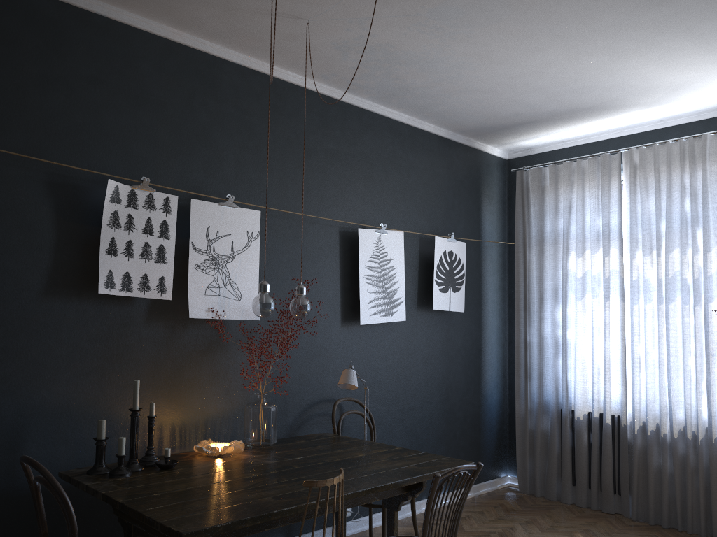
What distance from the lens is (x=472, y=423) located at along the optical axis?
5.21 metres

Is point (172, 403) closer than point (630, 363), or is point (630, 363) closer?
point (172, 403)

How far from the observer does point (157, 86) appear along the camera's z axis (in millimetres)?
3341

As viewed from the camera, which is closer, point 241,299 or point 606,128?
point 241,299

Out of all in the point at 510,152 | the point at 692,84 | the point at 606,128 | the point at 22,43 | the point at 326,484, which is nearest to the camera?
the point at 326,484

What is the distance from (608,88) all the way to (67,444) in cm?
386

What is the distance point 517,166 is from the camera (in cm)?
567

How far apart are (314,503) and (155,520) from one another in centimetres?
58

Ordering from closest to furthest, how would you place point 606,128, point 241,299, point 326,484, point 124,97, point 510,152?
point 326,484, point 124,97, point 241,299, point 606,128, point 510,152

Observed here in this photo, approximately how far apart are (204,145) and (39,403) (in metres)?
1.60

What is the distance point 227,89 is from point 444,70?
1.35 meters

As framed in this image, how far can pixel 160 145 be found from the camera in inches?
132

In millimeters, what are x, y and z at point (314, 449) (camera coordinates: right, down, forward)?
(-237, 927, 3363)

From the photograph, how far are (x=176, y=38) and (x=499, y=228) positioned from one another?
3284 millimetres

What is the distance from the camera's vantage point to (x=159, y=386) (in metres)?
3.28

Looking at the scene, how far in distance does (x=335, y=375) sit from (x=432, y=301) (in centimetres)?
115

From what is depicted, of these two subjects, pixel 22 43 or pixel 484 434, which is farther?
pixel 484 434

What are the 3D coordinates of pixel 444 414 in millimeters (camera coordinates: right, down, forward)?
(684, 1085, 4950)

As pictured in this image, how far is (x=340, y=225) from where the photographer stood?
4.24 meters

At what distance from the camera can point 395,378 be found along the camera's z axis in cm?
456

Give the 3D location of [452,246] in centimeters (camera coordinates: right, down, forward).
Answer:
(75, -25, 494)

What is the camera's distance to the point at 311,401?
400cm

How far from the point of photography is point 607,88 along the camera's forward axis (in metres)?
4.14
